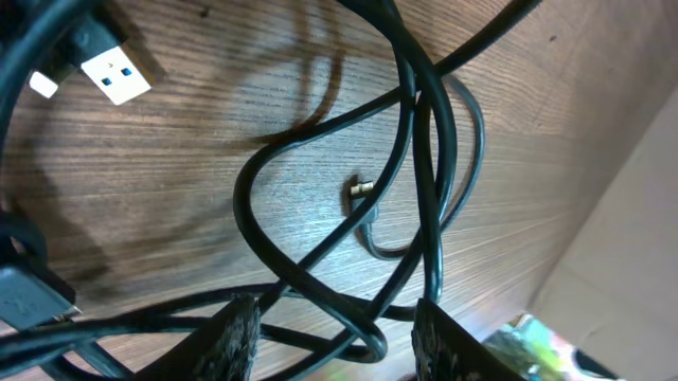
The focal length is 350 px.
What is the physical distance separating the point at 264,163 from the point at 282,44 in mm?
45

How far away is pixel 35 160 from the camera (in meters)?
0.096

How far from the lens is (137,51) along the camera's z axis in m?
0.098

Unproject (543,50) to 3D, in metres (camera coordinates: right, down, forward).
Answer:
(0.143, -0.099, 0.238)

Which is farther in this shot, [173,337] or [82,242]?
[173,337]

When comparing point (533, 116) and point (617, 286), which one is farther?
point (617, 286)

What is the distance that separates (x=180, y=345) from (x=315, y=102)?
0.348ft

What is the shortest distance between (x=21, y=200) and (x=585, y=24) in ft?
1.131

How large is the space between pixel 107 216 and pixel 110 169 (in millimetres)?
17

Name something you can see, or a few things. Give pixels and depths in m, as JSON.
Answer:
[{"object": "white-faced flat USB plug", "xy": [118, 74], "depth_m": 0.093}]

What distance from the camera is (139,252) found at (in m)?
0.128

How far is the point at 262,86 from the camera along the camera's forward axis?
0.126m

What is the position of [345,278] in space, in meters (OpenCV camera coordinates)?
(0.004, 0.058, 0.228)

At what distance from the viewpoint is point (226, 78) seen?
117mm

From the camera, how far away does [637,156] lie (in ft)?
1.897

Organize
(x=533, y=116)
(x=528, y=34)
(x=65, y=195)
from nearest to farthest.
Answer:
(x=65, y=195) → (x=528, y=34) → (x=533, y=116)

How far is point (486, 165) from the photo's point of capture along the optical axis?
27.2 centimetres

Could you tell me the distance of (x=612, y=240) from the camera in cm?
61.4
